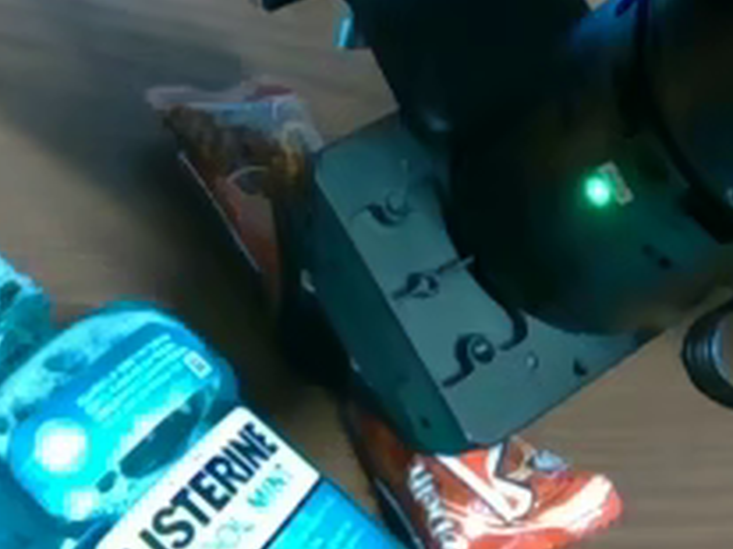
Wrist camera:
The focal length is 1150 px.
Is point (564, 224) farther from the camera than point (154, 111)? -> no
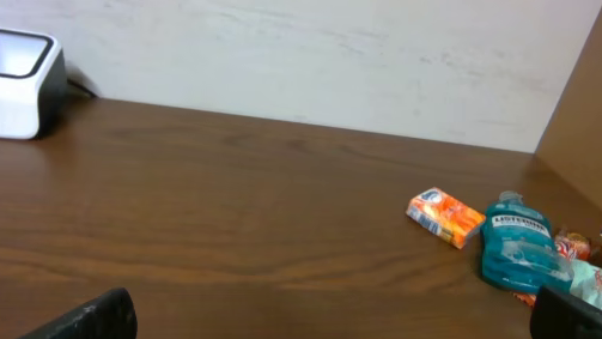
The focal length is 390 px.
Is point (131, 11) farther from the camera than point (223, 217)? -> yes
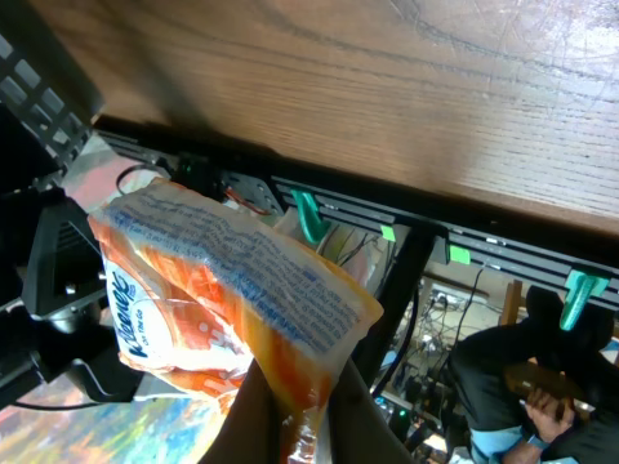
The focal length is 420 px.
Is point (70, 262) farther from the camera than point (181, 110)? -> no
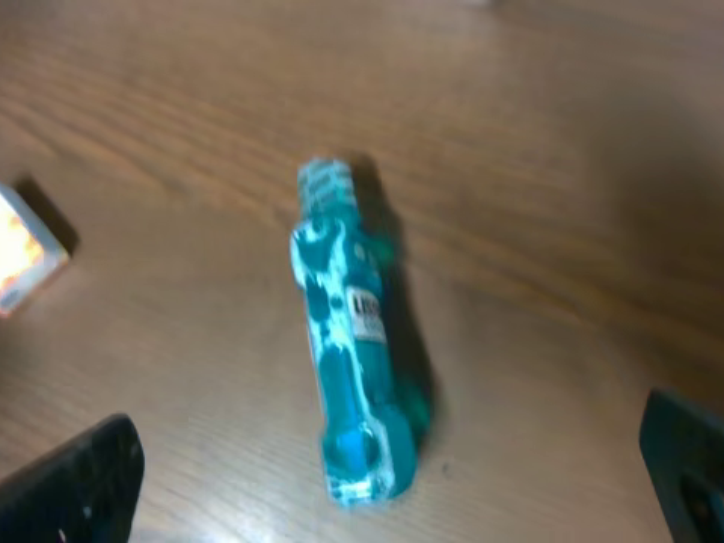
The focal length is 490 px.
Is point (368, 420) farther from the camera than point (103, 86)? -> no
